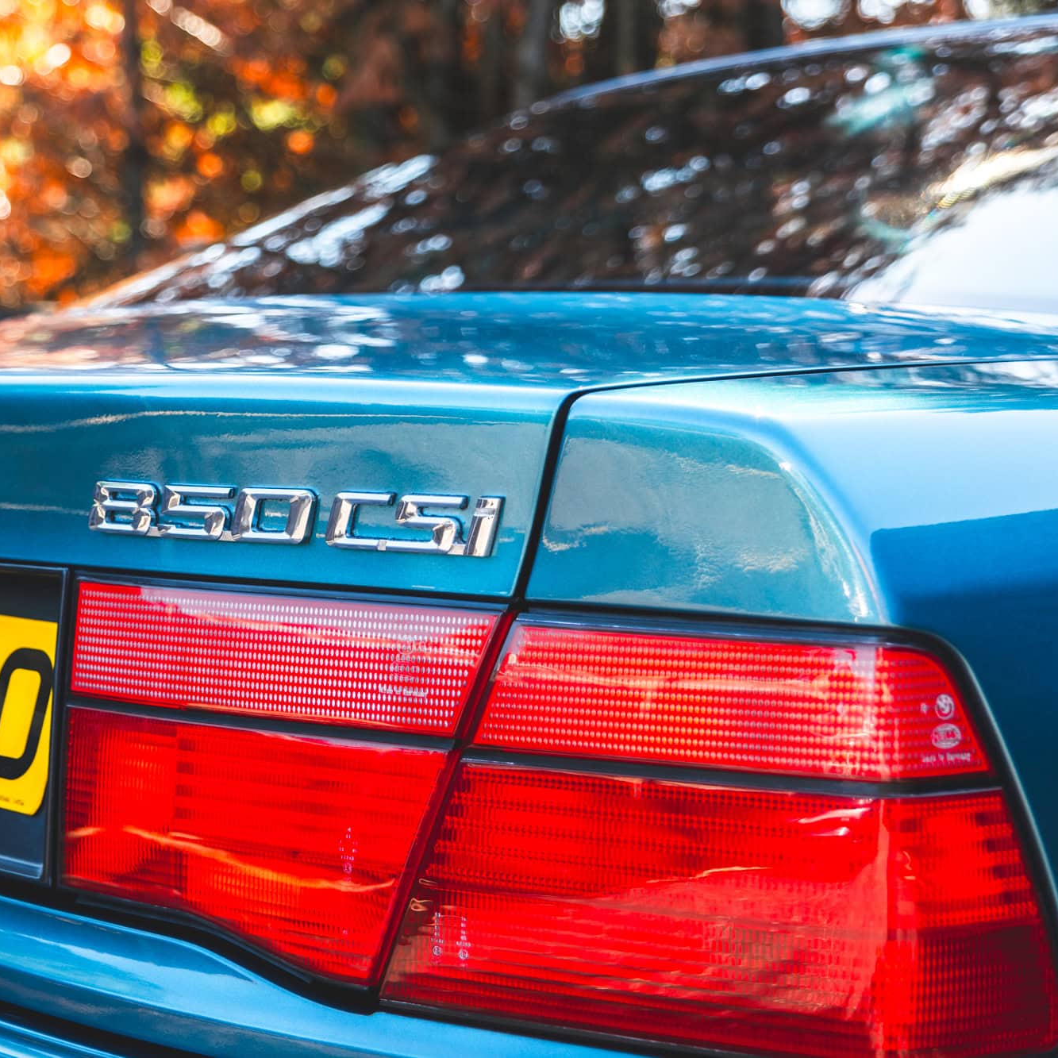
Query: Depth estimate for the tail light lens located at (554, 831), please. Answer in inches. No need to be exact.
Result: Its depth is about 48 inches.
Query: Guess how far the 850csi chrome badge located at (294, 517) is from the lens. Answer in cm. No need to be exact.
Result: The 850csi chrome badge located at (294, 517) sits about 126 centimetres away.
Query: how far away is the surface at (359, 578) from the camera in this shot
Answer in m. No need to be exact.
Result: Roughly 1.24 metres.
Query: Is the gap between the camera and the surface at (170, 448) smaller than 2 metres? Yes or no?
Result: yes
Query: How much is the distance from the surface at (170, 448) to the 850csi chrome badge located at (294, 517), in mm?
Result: Around 94 millimetres.
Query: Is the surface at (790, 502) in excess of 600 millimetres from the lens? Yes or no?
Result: yes
